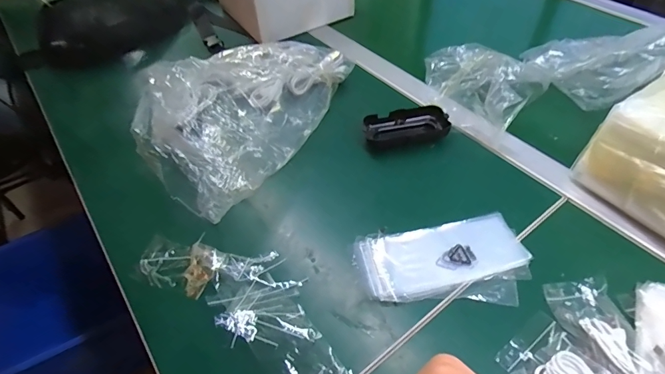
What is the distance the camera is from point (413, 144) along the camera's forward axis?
518 millimetres

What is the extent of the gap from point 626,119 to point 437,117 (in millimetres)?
210

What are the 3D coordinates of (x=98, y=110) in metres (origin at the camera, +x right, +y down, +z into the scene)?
(-0.381, -0.124, 0.645)

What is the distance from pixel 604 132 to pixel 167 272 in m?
0.483

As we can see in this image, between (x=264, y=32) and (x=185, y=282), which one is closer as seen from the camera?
(x=185, y=282)

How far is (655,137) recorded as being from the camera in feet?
1.217

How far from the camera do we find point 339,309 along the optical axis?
1.255ft

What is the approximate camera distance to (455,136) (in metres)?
0.509

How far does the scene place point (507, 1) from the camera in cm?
201.4

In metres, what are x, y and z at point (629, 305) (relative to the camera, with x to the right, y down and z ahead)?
(0.263, 0.104, 0.350)

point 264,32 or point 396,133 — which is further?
point 264,32

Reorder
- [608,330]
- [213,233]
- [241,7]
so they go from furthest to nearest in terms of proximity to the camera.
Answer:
[241,7]
[213,233]
[608,330]

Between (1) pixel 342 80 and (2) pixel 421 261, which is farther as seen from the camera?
(1) pixel 342 80

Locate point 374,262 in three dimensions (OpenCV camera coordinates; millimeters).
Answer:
(43, 78, 409)

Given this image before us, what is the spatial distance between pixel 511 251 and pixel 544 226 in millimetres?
54

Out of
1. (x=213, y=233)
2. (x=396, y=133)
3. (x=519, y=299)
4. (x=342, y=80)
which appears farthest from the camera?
(x=342, y=80)

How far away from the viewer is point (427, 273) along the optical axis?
0.401 meters

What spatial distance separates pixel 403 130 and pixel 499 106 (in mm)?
120

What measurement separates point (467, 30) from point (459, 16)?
0.085m

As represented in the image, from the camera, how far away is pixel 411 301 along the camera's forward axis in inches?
15.10

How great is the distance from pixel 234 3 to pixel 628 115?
71.8 centimetres

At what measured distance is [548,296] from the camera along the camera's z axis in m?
0.374

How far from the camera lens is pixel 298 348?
0.342m
